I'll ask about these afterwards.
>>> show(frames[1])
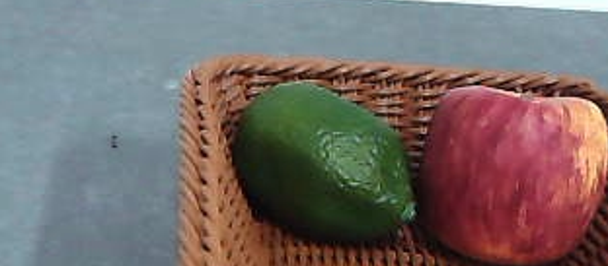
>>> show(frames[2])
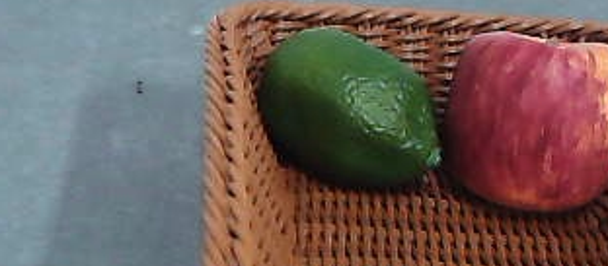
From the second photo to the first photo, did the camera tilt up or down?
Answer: up
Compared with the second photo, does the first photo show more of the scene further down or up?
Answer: up
